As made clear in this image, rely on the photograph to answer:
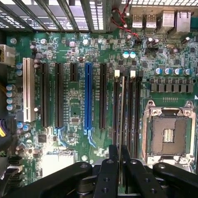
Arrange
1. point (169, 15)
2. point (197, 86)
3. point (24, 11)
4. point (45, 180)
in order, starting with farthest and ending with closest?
point (197, 86) > point (169, 15) > point (24, 11) > point (45, 180)

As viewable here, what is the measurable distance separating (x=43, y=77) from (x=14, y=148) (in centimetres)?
10.9

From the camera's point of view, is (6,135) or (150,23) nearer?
(6,135)

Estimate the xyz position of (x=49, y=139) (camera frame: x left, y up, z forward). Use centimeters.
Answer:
(7.2, -5.8, 23.6)

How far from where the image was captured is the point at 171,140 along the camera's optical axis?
0.228 meters

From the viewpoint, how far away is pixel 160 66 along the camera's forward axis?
0.224 m

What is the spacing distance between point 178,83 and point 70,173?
0.195 m

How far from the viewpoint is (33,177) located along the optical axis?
0.240m

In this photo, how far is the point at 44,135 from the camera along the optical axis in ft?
0.774

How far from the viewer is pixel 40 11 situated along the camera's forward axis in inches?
6.62

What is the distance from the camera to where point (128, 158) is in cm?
11.8

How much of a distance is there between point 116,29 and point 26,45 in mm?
127

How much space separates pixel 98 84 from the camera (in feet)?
0.751

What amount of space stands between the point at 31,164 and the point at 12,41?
176mm

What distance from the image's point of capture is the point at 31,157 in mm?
239

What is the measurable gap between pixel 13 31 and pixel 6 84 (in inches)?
2.88

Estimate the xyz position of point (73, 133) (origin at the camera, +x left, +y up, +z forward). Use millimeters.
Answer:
(36, -49, 234)

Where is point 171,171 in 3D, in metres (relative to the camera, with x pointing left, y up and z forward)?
(-0.043, -0.043, 0.094)

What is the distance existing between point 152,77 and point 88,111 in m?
0.101

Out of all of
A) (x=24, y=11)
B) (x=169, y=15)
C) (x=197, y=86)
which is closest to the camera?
(x=24, y=11)

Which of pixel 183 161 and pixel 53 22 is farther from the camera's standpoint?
pixel 183 161

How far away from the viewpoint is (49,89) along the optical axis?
8.99 inches

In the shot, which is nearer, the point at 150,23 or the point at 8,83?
the point at 150,23
